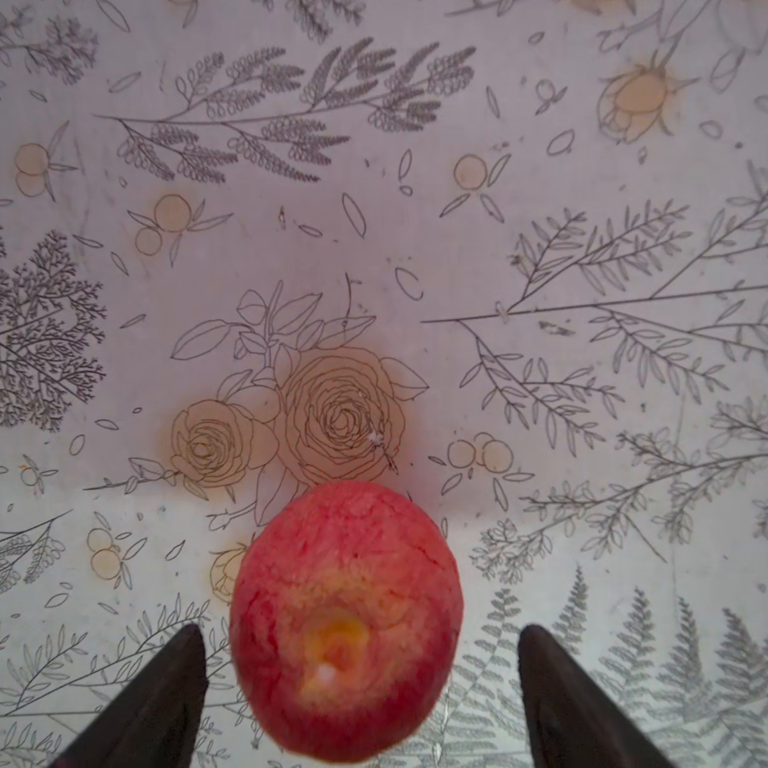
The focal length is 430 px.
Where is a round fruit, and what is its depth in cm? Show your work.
Pixel: (345, 599)
Endpoints: (233, 595), (456, 647)
Size in the image = √((456 - 233)² + (647 - 595)²) = 229 px
Actual size ≈ 4.9 cm
Depth = focal length · actual size / size in the image = 430 · 4.9 / 229 = 9.2 cm
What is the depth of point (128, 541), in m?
0.14
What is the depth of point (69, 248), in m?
0.13
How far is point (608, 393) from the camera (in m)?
0.12
